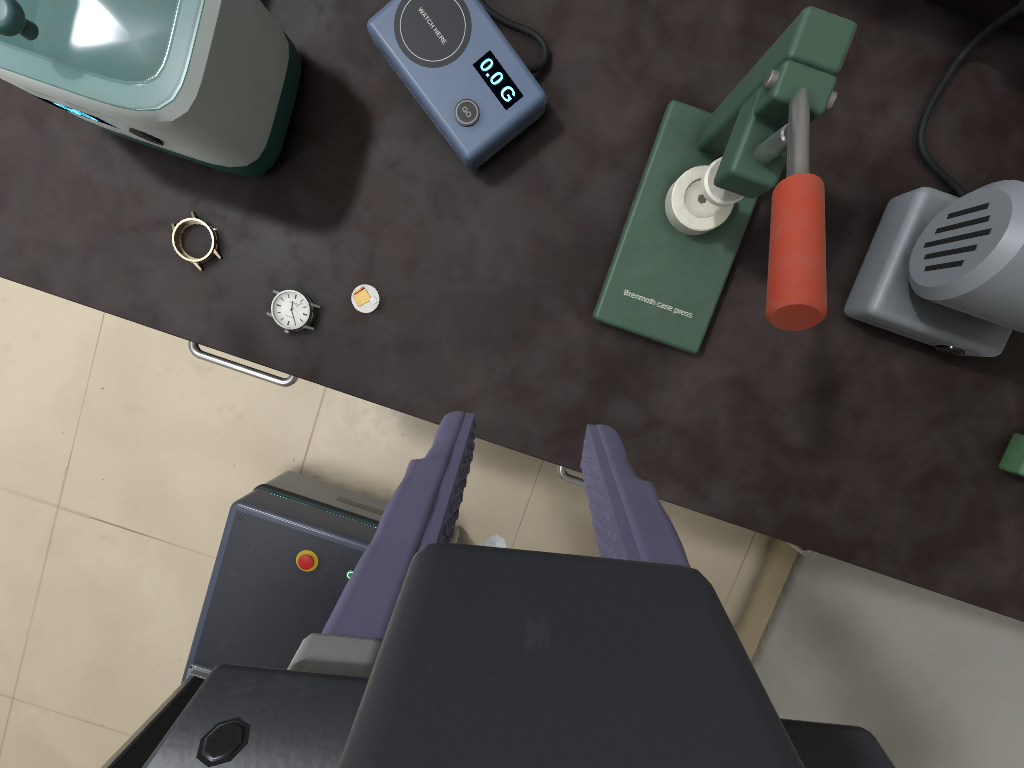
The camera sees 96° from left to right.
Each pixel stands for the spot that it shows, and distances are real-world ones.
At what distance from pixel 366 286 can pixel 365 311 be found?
0.02 m

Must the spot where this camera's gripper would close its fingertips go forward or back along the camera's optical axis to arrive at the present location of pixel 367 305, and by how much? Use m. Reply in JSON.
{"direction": "forward", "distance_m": 0.254}

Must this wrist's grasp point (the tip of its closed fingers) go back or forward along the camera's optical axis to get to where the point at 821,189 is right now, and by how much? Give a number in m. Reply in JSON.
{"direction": "forward", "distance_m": 0.048}

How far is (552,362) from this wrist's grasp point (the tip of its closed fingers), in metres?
0.27

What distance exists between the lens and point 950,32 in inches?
15.41

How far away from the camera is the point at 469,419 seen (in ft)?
0.52

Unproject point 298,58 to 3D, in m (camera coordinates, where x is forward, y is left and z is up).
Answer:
(0.389, 0.180, 0.275)

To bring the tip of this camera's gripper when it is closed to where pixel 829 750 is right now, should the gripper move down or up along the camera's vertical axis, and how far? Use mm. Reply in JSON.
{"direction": "down", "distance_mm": 22}

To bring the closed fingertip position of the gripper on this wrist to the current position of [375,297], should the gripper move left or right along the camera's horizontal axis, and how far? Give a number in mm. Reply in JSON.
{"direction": "left", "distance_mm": 131}

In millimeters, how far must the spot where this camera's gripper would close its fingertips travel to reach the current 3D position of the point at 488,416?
268

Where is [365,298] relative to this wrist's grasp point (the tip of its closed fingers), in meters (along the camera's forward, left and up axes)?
(0.253, 0.140, 0.098)

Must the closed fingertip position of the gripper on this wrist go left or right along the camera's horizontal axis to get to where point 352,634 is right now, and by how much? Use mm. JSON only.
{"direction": "left", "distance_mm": 32}

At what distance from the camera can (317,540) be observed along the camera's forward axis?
976mm

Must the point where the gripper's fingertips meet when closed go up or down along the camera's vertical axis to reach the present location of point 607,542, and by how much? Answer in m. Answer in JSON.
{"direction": "down", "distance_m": 0.020}

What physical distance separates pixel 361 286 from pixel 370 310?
2.3cm

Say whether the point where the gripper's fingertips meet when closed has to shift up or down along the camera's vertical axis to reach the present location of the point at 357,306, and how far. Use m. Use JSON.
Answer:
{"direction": "up", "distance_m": 0.091}

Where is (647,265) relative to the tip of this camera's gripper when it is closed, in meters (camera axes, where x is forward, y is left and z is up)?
(0.235, -0.112, 0.124)

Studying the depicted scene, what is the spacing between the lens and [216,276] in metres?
0.42

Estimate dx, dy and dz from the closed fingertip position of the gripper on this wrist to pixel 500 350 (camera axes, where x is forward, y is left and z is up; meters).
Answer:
(0.260, 0.017, 0.051)

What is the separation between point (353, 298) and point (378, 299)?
0.02 meters
